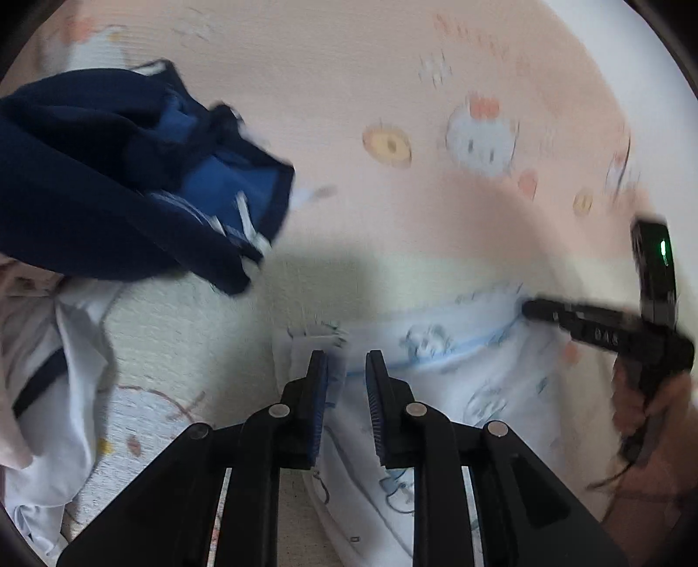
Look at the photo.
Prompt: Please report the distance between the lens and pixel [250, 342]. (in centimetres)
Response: 12.9 centimetres

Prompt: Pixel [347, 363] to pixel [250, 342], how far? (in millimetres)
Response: 51 millimetres

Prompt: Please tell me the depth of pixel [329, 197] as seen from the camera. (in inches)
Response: 8.0 inches

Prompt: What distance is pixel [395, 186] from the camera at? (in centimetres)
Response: 24.0 centimetres

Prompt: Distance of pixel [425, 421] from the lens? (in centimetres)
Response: 7.0 centimetres

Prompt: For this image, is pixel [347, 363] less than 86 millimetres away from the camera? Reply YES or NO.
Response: NO

